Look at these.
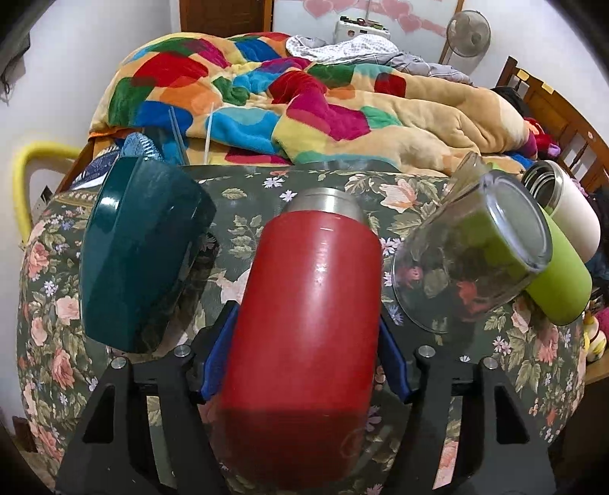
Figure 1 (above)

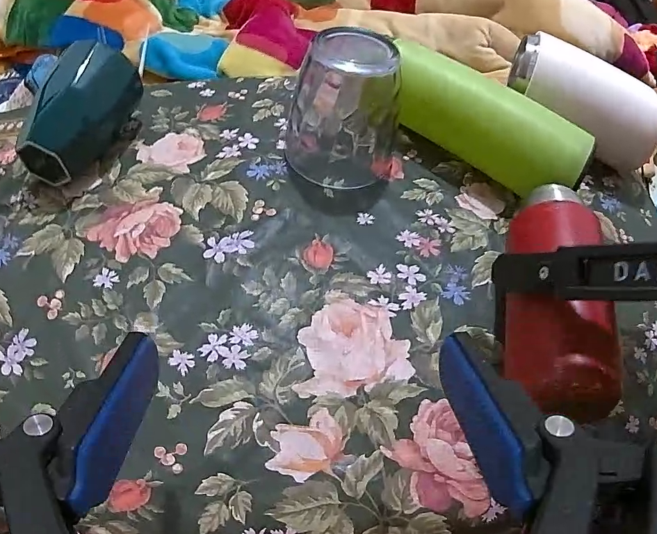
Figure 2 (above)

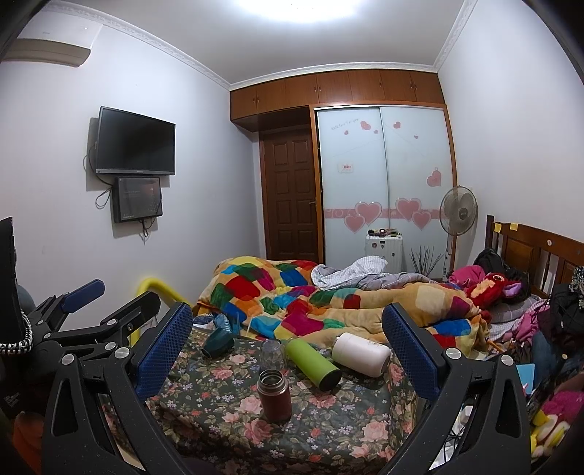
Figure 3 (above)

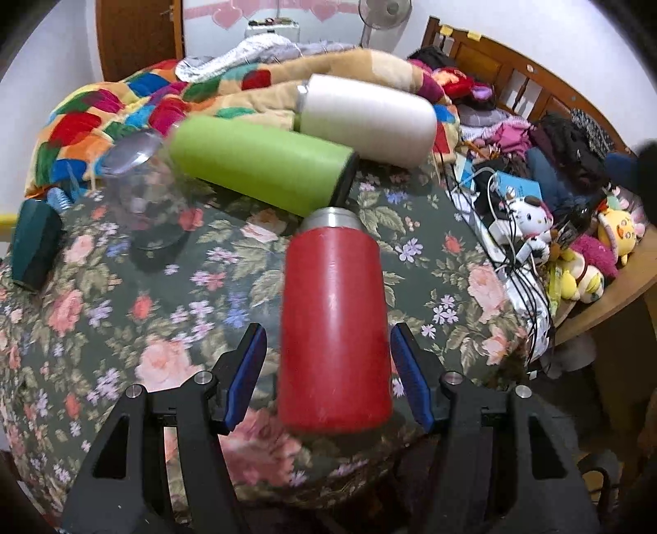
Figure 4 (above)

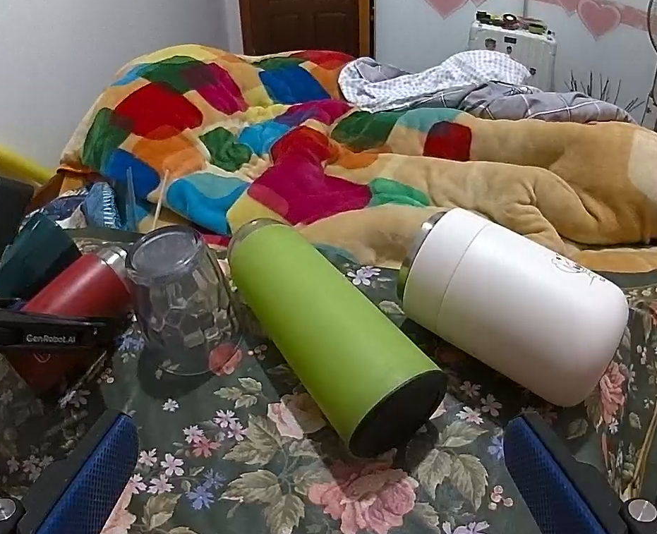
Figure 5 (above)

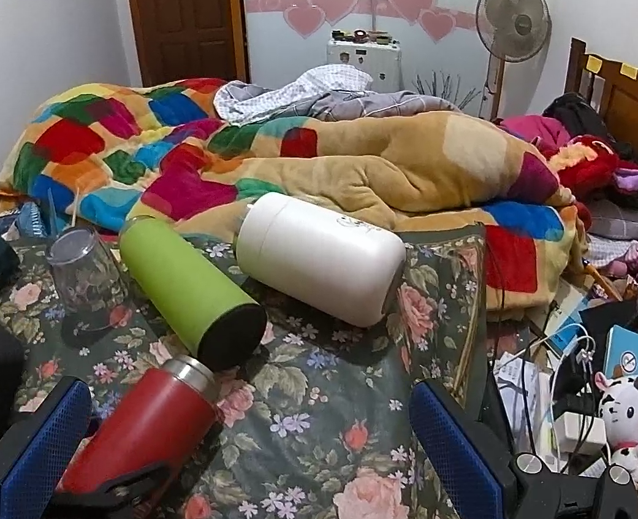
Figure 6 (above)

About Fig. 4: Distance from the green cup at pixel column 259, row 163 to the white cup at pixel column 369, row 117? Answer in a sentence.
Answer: In the real scene, the white cup at pixel column 369, row 117 and the green cup at pixel column 259, row 163 are separated by 11.2 cm, point to point.
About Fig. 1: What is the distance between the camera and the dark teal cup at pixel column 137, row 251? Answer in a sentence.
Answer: As far as I can tell, the dark teal cup at pixel column 137, row 251 is 8.0 cm from the camera.
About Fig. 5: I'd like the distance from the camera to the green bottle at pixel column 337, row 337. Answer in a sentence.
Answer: The depth of the green bottle at pixel column 337, row 337 is 23.3 cm.
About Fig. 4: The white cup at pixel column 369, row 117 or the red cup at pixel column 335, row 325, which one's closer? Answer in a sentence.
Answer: The nearer to the camera, of the red cup at pixel column 335, row 325 and the white cup at pixel column 369, row 117, is the red cup.
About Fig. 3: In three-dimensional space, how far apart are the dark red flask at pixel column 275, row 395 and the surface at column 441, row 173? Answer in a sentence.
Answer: The distance of the dark red flask at pixel column 275, row 395 from the surface at column 441, row 173 is about 249.3 cm.
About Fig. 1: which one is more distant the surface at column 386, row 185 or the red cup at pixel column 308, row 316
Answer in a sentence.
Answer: Measured from the camera, the farther of the surface at column 386, row 185 and the red cup at pixel column 308, row 316 is the surface at column 386, row 185.
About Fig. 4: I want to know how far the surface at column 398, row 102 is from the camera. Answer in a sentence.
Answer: In camera coordinates, the surface at column 398, row 102 has a depth of 19.9 cm.
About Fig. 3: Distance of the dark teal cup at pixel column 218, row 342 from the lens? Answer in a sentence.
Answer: The distance between the lens and the dark teal cup at pixel column 218, row 342 is 58.4 cm.
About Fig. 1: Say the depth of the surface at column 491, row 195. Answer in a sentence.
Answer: The camera is separated from the surface at column 491, row 195 by 7.4 cm.
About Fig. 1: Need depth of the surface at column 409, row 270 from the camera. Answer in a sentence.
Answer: The distance between the lens and the surface at column 409, row 270 is 12.4 cm.
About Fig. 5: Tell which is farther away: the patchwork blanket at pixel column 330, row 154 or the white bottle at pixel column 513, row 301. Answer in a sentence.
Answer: Of the pair the patchwork blanket at pixel column 330, row 154 and the white bottle at pixel column 513, row 301, the one farther out is the patchwork blanket.
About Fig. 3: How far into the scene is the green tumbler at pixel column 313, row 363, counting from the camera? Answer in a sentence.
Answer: Along the camera's viewing axis, the green tumbler at pixel column 313, row 363 is 47.3 cm out.
